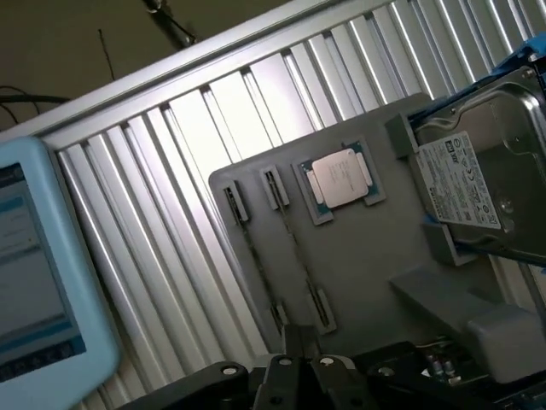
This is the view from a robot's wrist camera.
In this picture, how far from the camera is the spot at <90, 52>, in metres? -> 1.191 m
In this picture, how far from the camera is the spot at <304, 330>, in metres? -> 0.143 m
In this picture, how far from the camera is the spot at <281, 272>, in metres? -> 0.296 m
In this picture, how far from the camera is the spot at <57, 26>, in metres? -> 1.200 m
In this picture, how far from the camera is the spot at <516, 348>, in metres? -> 0.156 m
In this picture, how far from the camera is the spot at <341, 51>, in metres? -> 0.299 m
